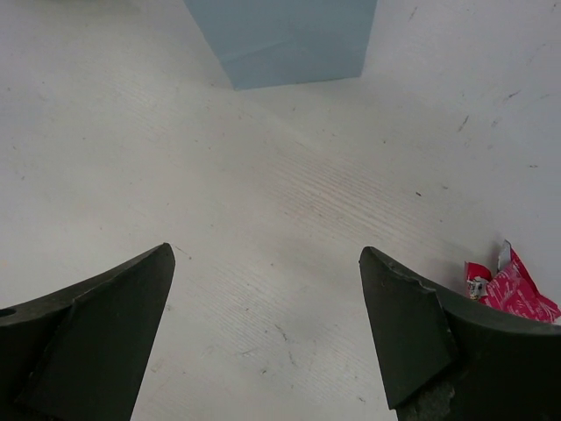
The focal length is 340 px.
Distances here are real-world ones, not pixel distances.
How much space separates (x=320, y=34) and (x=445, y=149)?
137 millimetres

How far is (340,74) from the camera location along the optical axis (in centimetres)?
28.5

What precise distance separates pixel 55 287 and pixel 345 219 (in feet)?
0.896

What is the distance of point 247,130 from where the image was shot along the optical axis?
0.301m

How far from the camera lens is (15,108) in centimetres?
33.1

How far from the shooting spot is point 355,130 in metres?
0.289

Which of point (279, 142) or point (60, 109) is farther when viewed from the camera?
point (60, 109)

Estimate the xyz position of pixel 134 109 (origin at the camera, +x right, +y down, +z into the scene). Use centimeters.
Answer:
(-13.5, -9.8, 31.5)

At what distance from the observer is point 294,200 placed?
11.53 inches

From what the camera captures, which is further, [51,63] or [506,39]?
[51,63]

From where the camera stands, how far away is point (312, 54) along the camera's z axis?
257 mm

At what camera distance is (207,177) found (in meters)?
0.303

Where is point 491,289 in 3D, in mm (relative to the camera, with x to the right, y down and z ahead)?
(145, 51, 234)

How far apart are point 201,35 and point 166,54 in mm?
37

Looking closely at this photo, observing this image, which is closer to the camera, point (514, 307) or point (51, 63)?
point (514, 307)

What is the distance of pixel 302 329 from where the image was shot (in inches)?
11.28

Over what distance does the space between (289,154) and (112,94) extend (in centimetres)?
17.8

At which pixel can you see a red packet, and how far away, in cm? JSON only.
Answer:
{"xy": [513, 294], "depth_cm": 24.2}
